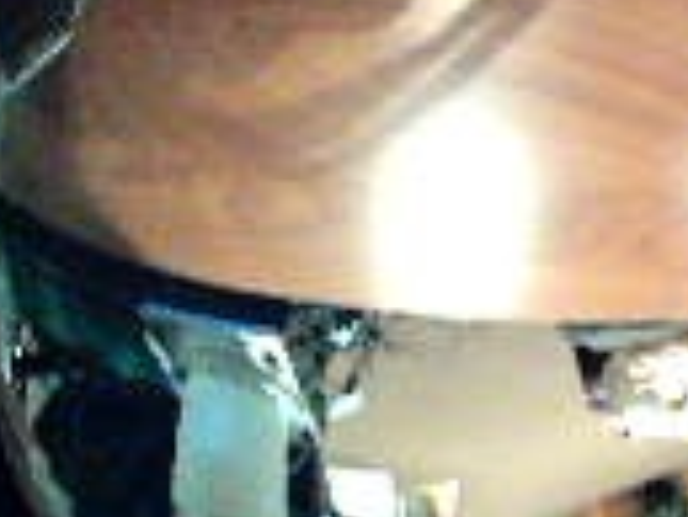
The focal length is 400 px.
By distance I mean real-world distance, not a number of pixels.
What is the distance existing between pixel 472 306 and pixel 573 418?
2.32m

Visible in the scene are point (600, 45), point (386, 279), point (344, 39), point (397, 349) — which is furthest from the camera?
point (397, 349)

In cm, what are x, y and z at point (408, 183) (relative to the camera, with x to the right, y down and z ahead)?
(2.1, -2.5, 14.6)

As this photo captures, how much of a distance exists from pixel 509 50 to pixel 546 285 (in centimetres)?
10.7

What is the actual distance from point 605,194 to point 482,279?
6.5 cm

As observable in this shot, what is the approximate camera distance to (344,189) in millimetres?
154

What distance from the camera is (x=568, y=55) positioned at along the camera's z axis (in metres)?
0.10

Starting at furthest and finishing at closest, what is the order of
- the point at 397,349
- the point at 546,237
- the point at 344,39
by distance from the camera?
the point at 397,349
the point at 546,237
the point at 344,39

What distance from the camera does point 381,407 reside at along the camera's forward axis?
2066mm

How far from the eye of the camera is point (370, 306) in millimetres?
198

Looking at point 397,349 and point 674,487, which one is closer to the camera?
point 397,349

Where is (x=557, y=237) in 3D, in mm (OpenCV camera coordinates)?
(79, -7, 147)

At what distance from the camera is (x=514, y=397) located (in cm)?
186.7

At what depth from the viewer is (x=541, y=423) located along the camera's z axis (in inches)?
82.25

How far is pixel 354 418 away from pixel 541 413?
95.0cm

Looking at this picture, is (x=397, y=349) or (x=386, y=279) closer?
(x=386, y=279)

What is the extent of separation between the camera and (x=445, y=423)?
7.014 ft

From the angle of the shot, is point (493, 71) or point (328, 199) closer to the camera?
point (493, 71)

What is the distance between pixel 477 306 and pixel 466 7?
128 mm

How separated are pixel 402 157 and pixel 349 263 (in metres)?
0.06

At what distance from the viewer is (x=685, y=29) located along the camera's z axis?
7.6cm

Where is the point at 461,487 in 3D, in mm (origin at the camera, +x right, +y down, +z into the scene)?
(624, 1706, 2982)

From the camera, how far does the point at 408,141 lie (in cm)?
13.4
